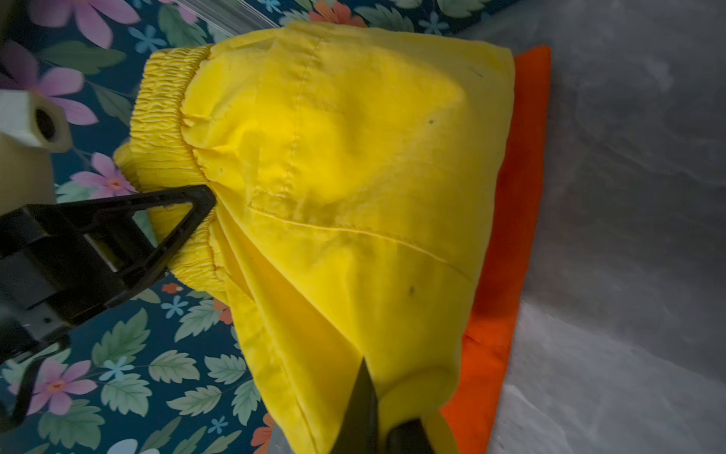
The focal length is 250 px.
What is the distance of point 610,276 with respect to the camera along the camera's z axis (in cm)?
14.4

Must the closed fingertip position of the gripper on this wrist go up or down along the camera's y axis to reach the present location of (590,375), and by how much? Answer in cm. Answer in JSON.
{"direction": "down", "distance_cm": 3.2}

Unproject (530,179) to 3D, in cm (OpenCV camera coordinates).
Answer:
(10.6, -2.6, 18.0)

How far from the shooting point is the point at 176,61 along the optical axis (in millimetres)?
175

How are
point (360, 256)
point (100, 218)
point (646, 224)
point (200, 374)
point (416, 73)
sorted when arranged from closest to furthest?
point (360, 256) < point (416, 73) < point (646, 224) < point (100, 218) < point (200, 374)

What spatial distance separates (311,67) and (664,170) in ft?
0.636

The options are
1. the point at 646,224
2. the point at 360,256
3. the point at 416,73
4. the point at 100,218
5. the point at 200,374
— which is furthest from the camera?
the point at 200,374

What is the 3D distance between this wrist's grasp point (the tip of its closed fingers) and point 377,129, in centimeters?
9.0

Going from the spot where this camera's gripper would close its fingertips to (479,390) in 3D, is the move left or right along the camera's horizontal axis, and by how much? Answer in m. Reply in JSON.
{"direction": "right", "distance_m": 0.068}

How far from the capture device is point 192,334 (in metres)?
0.393

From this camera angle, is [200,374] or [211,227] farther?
[200,374]

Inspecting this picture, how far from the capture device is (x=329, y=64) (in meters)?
0.121

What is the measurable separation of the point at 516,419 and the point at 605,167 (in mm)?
159

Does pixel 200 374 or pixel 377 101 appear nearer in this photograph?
pixel 377 101

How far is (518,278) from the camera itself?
175 millimetres

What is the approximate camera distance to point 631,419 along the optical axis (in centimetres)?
12.7

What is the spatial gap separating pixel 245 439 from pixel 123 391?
208 millimetres

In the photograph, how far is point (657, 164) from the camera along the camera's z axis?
140mm

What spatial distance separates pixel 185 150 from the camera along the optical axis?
177 millimetres

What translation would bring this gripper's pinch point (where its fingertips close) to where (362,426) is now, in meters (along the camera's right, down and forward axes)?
(-0.003, -0.004, -0.034)

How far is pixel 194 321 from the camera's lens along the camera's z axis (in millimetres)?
392

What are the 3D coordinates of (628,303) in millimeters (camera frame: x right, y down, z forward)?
(134, 43, 137)

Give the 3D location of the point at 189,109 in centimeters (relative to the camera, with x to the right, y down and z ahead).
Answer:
(-12.9, -7.0, 17.2)

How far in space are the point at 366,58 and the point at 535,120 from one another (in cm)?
13.7

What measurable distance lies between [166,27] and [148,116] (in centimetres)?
26.9

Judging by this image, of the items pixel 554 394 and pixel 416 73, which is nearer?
pixel 416 73
